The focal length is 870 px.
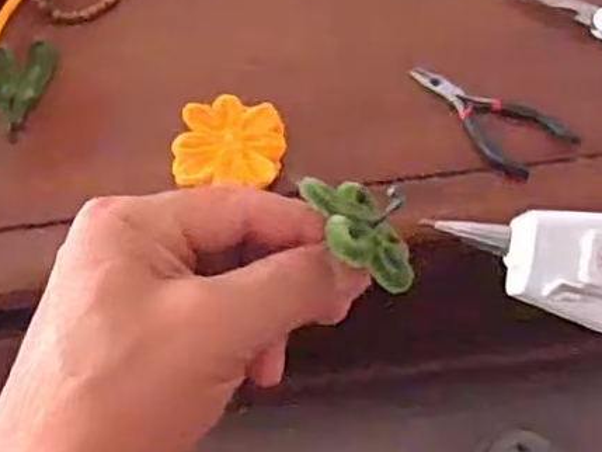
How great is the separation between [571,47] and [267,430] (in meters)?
0.52

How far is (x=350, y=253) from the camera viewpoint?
281 millimetres

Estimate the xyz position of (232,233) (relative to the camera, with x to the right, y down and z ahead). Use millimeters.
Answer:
(-23, 2, 292)

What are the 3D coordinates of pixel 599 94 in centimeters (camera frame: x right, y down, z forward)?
(22.8, -10.2, 67.8)

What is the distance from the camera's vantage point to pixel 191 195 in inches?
11.23

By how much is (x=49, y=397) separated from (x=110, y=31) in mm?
701

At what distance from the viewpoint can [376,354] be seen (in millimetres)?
977

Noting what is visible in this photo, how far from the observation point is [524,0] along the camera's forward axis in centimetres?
69.7

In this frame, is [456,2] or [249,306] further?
[456,2]

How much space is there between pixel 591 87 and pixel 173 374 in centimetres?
51.8

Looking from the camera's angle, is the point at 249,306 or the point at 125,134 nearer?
the point at 249,306

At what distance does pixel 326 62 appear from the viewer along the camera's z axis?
981 mm

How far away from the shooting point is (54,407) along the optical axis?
0.25 metres

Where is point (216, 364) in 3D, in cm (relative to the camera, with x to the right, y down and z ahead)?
(-2.5, 4.0, 26.2)

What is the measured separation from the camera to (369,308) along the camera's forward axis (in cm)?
97.5

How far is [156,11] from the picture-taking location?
0.91 metres

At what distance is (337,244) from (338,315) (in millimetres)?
38

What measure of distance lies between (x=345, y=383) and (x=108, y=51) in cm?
44.2

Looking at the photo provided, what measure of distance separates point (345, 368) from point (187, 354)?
731 millimetres

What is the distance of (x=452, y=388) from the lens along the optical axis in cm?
96.7
